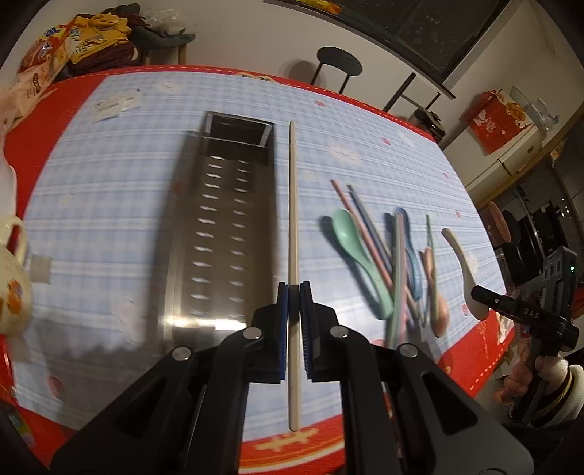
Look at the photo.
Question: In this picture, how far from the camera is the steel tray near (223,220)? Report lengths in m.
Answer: 0.233 metres, roughly.

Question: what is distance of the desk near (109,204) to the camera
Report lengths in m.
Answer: The depth is 0.186 metres.

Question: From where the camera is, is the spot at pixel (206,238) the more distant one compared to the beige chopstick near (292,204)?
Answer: Yes.

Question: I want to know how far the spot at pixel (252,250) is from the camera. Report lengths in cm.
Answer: I'd estimate 22.9 centimetres.

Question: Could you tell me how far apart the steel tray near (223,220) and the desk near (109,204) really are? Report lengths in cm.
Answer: About 13.7 centimetres, straight-line.

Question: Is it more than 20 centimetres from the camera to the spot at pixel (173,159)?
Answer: Yes.

